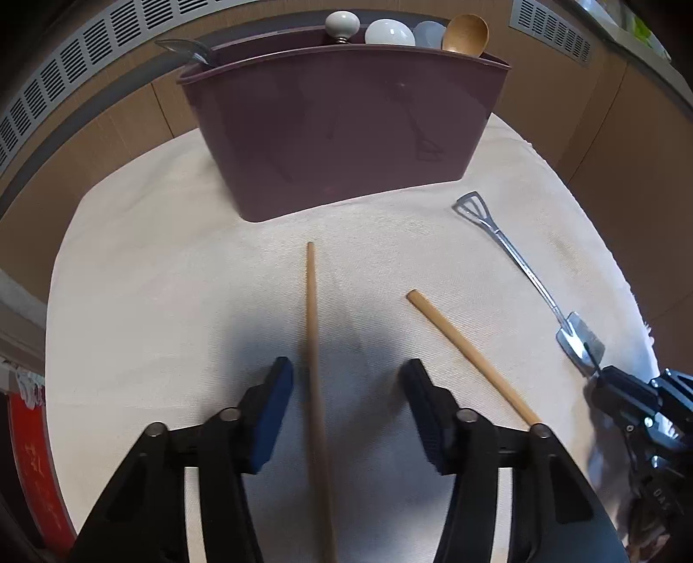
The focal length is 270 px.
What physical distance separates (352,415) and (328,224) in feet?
0.362

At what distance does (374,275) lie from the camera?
14.6cm

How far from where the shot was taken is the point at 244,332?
13.1 centimetres

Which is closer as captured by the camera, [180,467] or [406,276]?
[180,467]

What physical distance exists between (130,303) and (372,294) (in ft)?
0.530

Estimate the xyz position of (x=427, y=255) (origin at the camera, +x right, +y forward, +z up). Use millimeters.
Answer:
(47, 152, 22)

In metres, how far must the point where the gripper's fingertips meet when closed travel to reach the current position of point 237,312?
0.064

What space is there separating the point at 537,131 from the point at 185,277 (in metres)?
0.674

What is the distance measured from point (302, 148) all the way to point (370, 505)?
0.178 metres

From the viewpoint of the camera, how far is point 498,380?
0.383 ft

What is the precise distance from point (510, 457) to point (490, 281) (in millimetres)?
108

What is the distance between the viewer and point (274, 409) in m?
0.088

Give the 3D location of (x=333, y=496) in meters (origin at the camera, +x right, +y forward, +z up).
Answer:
(-0.006, 0.096, -0.093)

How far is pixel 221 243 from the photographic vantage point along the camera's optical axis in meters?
0.156

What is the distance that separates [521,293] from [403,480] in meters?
0.126

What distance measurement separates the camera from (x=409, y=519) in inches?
3.54

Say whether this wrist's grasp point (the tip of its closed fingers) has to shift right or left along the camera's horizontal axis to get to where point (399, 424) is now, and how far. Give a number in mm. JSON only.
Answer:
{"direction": "right", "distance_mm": 25}

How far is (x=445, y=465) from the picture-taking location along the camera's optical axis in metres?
0.064

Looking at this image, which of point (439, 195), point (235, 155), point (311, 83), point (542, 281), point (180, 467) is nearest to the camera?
point (180, 467)

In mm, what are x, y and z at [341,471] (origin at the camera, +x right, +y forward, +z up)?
(-3, 102, -82)

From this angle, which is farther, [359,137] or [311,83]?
[359,137]

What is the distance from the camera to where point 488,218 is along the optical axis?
166 mm

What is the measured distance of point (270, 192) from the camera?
144mm

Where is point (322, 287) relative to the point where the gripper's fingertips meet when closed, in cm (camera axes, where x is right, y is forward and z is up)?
(-1.3, 1.2, 3.8)

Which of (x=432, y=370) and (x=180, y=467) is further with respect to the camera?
(x=432, y=370)

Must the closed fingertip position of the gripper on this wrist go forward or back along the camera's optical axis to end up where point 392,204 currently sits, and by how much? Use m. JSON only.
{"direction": "forward", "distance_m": 0.039}

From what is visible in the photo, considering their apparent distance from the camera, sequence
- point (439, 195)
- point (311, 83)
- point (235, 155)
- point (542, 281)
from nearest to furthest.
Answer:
point (311, 83), point (235, 155), point (542, 281), point (439, 195)
